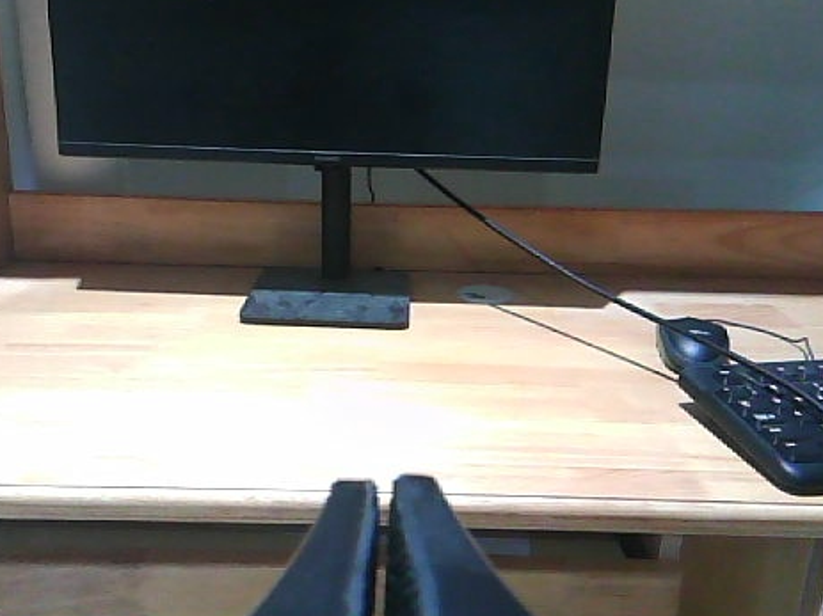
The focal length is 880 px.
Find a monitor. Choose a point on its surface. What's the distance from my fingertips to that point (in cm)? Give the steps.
Where the fingertips would meet: pixel (390, 539), depth ≈ 12.0 cm
Monitor: pixel (335, 39), depth ≈ 83.2 cm
Forward = object depth - fingertip depth = 83.2 - 12.0 = 71.2 cm
Right of the fingertips ≈ -5.2 cm
Down from the fingertips ≈ -29.5 cm
Total distance = sqrt(forward^2 + right^2 + down^2) = sqrt(71.2^2 + (-5.2)^2 + (-29.5)^2) = 77.2 cm
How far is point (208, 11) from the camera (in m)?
0.823
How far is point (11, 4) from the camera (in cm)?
99.5
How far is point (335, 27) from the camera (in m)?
0.829
